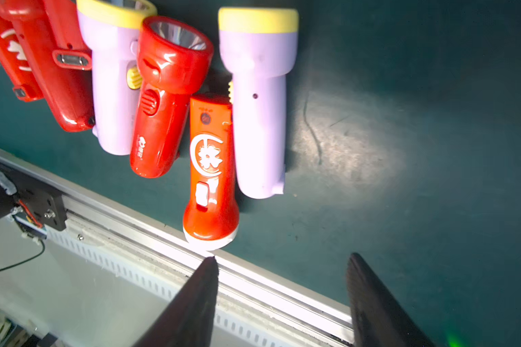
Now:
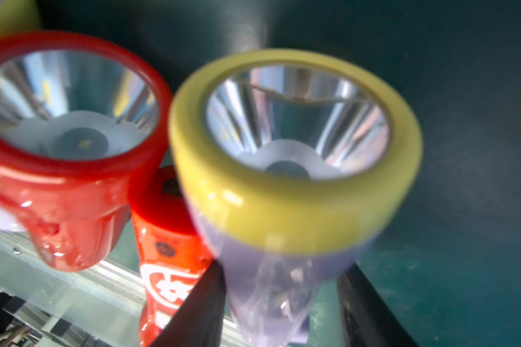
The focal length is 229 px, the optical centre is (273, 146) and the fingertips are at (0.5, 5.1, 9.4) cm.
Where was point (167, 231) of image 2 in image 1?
[207, 103]
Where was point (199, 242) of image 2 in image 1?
[223, 109]
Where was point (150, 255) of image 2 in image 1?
[197, 128]
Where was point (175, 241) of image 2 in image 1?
[211, 110]
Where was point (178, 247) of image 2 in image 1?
[212, 114]
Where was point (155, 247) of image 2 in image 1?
[200, 119]
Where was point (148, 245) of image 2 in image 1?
[196, 119]
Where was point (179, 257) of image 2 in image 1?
[212, 123]
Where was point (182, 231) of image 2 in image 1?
[215, 103]
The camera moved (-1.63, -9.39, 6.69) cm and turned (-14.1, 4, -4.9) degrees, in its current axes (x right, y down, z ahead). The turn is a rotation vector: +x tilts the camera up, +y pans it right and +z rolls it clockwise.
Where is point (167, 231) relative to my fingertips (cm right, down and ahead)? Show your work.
Same point in image 1: (207, 103)
Lens distortion: small
Without the rotation = (207, 103) rotated by (14.1, -4, 4.9) degrees = (190, 32)
Disparity in y = 32 - 231 = -199 px
Pixels from centre = 32 - 146 = -114 px
Depth = (focal length · move down - pixels from centre · move ahead) / disparity = (229 · (-9.39) - (-114) · 6.69) / (-199) = (-2150.31 - (-762.66)) / (-199) = -1387.65 / (-199) = 7.0 cm
Right of the camera ≈ -3.2 cm
Down from the camera ≈ 2.4 cm
From the fingertips = (right, down, depth) - fingertips = (-3.2, 2.4, 7.0) - (0.5, 5.1, 9.4) = (-3.7, -2.7, -2.4) cm
Would closing now pinch that exact spot? no
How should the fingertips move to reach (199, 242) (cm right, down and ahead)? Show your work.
Same point in image 1: (223, 109)
Lens distortion: small
Without the rotation = (223, 109) rotated by (14.1, -4, 4.9) degrees = (208, 41)
Disparity in y = 41 - 242 = -201 px
Pixels from centre = 41 - 146 = -105 px
Depth = (focal length · move down - pixels from centre · move ahead) / disparity = (229 · (-9.39) - (-105) · 6.69) / (-201) = (-2150.31 - (-702.45)) / (-201) = -1447.86 / (-201) = 7.2 cm
Right of the camera ≈ -2.3 cm
Down from the camera ≈ 2.8 cm
From the fingertips = (right, down, depth) - fingertips = (-2.3, 2.8, 7.2) - (0.5, 5.1, 9.4) = (-2.8, -2.3, -2.2) cm
Would closing now pinch that exact spot? no
